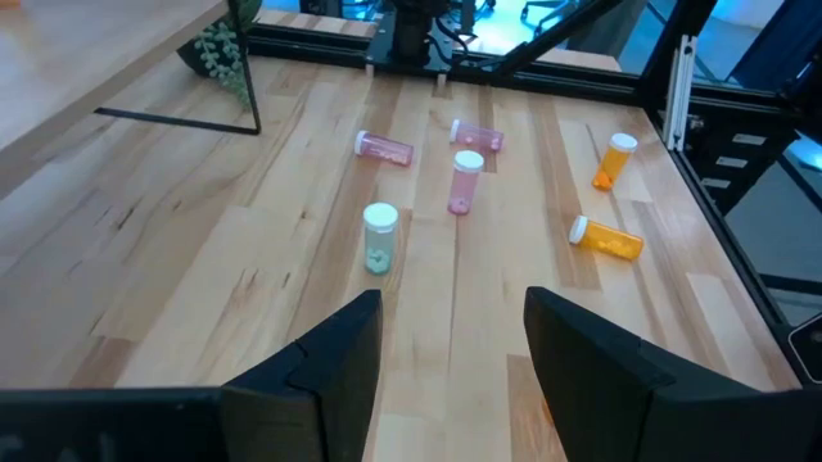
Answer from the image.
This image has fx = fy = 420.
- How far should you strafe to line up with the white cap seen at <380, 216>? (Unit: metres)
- Left by 0.037 metres
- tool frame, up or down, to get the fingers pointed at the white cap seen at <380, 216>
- Down
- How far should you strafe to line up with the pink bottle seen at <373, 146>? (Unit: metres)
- Left by 0.058 metres
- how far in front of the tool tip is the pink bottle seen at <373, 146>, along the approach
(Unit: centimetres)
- 37.0 centimetres
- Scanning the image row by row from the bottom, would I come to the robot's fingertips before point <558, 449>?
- No
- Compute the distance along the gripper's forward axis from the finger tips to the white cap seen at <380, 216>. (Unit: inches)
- 8.2 inches
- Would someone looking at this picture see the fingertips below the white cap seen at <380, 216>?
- Yes
